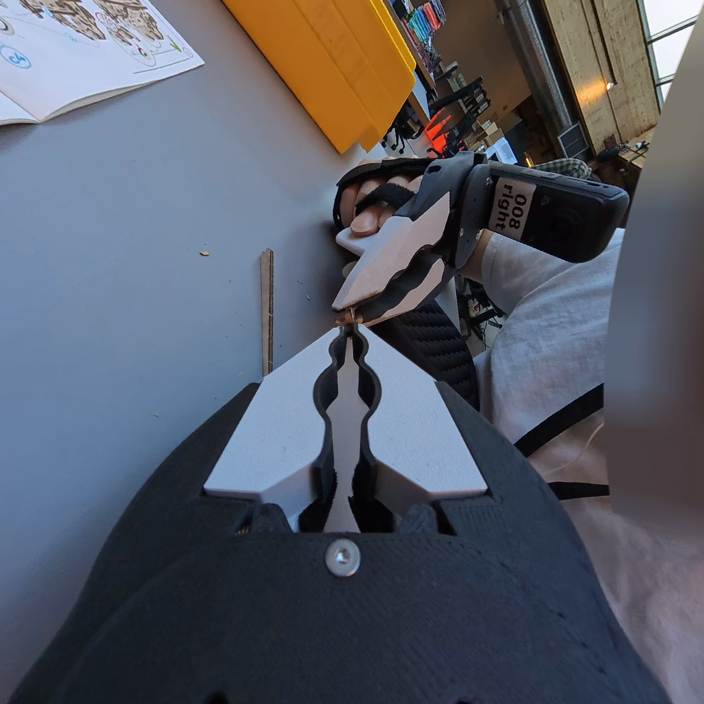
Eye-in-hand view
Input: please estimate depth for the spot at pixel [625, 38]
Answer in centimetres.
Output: I'd say 471.5 centimetres.
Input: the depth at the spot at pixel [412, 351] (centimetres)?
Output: Somewhere near 24.8 centimetres.
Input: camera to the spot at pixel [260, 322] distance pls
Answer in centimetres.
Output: I'd estimate 15.9 centimetres.
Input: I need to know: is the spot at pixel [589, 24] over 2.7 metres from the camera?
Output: yep
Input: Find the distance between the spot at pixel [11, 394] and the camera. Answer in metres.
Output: 0.082 metres.
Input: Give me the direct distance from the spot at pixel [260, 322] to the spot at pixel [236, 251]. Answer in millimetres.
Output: Straight line: 44 millimetres.
